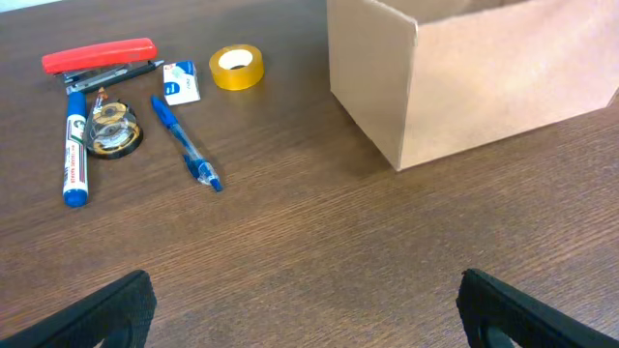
Advance the TCP 10 in along its approach direction: would it remain short of the blue pen @ <200, 168>?
[A] No [B] Yes
-> A
need to line up on the yellow tape roll @ <237, 66>, how much each way
[A] right by 2.9 in / up by 1.2 in [B] right by 2.9 in / down by 1.2 in [C] left by 2.9 in / up by 1.2 in [D] left by 2.9 in / down by 1.2 in
-> C
Which side would I find the blue pen @ <200, 168> on relative to my fingers, left or right?
[A] right [B] left
-> B
distance from camera to the yellow tape roll @ <237, 66>?
[A] 12.6 in [B] 6.0 in [C] 8.7 in
-> A
